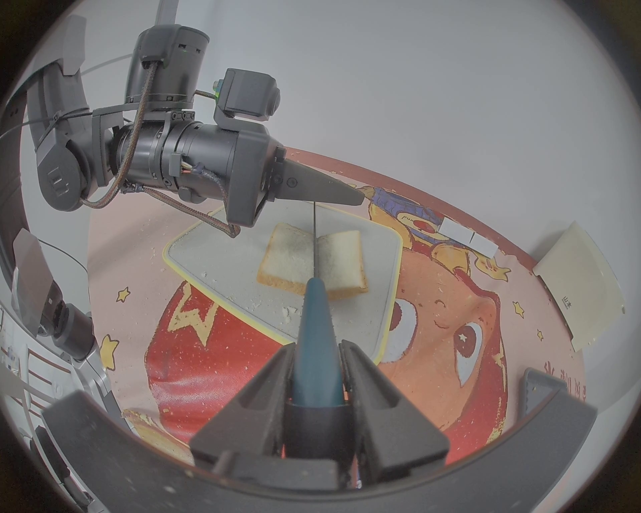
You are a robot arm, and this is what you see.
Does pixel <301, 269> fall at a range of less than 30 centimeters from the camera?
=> yep
